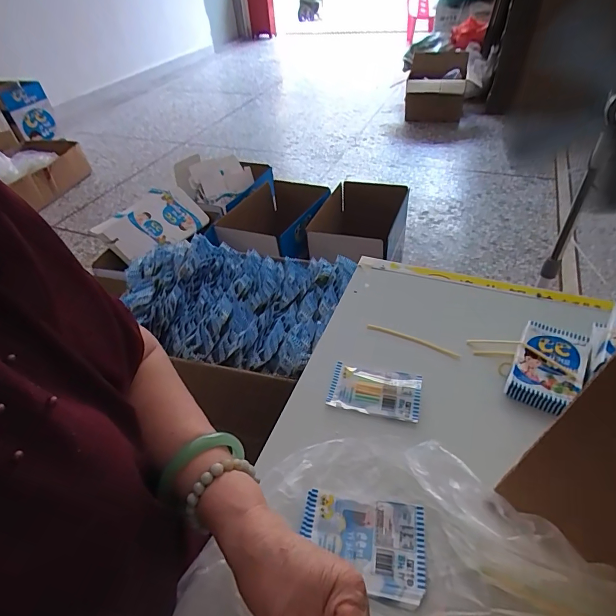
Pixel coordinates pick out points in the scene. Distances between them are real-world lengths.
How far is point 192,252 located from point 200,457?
0.582 metres

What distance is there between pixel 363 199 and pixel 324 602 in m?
1.148

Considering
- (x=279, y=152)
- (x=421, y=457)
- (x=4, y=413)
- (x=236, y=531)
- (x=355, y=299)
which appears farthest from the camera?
(x=279, y=152)

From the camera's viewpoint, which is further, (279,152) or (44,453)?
(279,152)

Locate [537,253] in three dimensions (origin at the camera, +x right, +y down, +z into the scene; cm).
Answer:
(97.6, -23.0, 167.6)

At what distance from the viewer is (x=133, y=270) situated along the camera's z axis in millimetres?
765

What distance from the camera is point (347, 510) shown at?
0.366 metres

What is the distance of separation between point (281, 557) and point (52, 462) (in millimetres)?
150

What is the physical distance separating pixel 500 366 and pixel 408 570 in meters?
0.261

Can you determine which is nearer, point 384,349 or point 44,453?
point 44,453

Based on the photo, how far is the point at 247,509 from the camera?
282 mm

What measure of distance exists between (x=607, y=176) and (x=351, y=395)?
82.0 centimetres

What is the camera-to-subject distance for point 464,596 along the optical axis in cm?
30.0

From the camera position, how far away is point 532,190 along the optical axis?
2020mm

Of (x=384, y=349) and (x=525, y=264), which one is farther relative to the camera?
(x=525, y=264)

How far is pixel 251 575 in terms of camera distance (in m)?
0.252

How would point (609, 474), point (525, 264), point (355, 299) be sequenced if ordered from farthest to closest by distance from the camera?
point (525, 264) → point (355, 299) → point (609, 474)

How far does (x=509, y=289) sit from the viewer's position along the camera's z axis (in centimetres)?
57.9

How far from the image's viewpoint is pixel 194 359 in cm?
64.5

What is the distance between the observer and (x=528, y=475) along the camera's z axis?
0.902 feet

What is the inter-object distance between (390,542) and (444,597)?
2.19 inches

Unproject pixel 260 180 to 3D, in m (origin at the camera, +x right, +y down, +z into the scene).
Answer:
(-0.165, -0.438, 1.356)

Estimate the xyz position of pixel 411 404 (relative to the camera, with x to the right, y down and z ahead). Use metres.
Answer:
(0.116, 0.108, 0.443)
